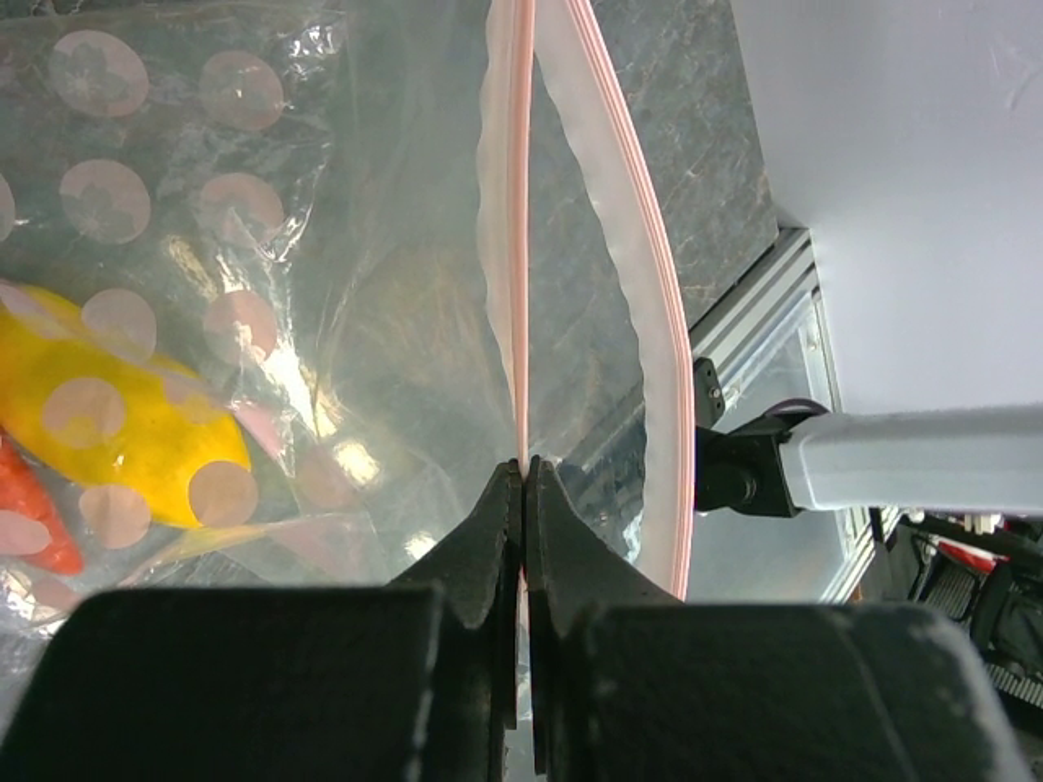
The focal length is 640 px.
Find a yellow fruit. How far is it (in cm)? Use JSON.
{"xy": [103, 416], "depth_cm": 27.8}
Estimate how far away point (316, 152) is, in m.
0.339
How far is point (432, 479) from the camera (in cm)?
42.5
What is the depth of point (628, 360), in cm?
53.6
